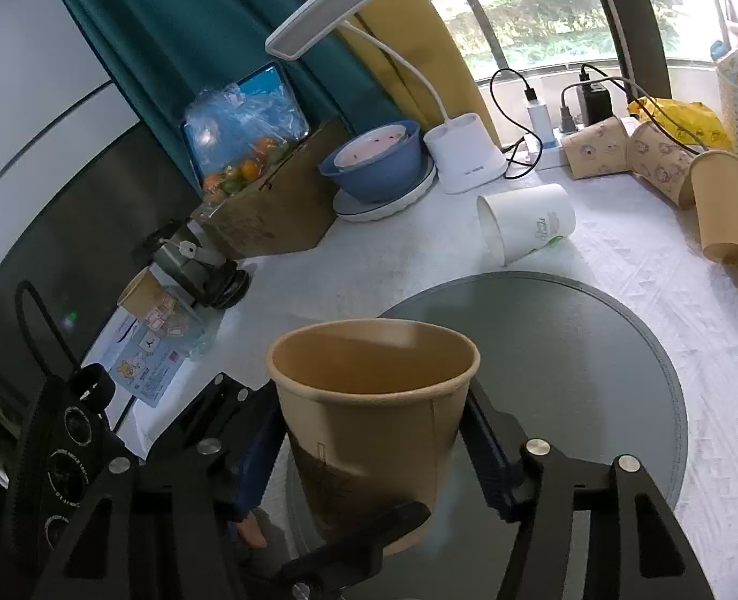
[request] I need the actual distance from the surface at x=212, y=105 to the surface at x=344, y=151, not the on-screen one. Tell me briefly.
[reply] Close to 283 mm.
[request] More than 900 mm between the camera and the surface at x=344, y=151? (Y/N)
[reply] N
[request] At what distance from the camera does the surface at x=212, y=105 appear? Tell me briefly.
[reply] Around 489 mm.
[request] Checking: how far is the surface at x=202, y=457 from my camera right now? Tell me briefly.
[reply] Roughly 70 mm.
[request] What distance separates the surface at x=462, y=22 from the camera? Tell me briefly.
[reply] The depth is 1321 mm.
